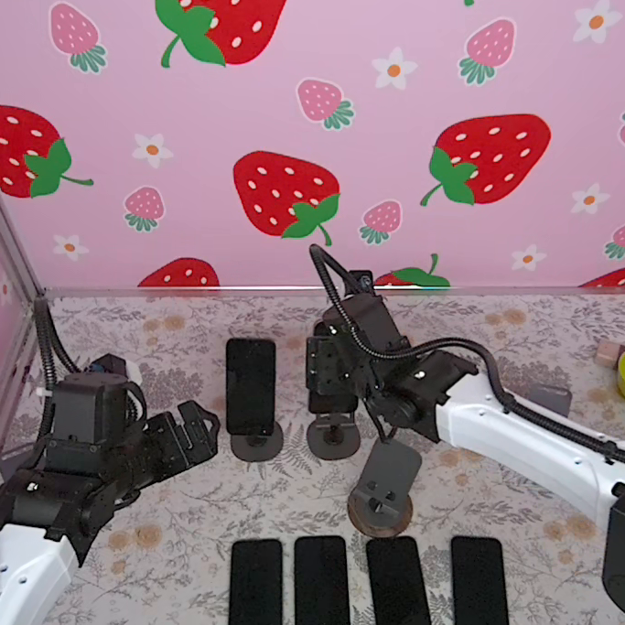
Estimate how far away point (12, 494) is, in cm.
54.0
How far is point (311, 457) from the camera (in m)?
1.015
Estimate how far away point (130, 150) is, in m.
1.049
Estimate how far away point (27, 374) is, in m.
1.135
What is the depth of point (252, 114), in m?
1.001
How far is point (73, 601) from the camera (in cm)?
88.0
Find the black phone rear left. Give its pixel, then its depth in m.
(252, 364), 0.955 m
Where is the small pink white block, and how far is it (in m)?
(607, 351), 1.122 m
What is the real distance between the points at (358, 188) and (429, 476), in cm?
48.2
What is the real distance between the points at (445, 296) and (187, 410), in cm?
67.3
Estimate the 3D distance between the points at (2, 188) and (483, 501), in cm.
90.8
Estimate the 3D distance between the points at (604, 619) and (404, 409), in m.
0.466
